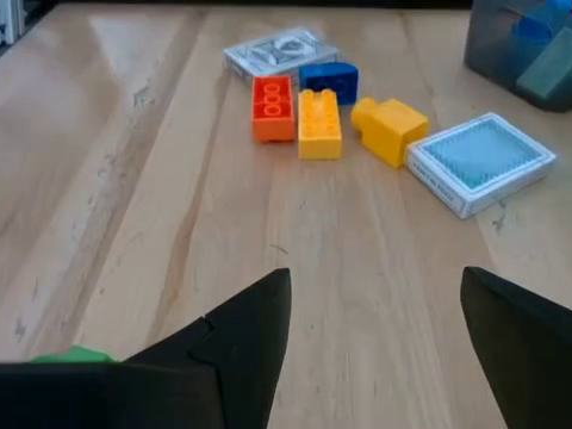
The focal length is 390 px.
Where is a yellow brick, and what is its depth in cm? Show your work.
Position in the image: (318, 124)
Edges: (299, 124), (339, 124)
Size in pixels = 339 - 299 = 40 px
True size ≈ 3.0 cm
Distance = focal length × true size / size in pixels = 390 × 3.0 / 40 = 29.2 cm
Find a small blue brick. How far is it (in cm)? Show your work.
Position in the image: (329, 75)
Edges: (299, 83), (356, 83)
Size in pixels = 356 - 299 = 57 px
True size ≈ 5.0 cm
Distance = focal length × true size / size in pixels = 390 × 5.0 / 57 = 34.2 cm
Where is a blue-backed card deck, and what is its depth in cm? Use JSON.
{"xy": [480, 160], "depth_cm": 27.5}
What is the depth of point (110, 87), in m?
0.351
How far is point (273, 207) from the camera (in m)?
0.262
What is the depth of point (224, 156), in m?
0.294
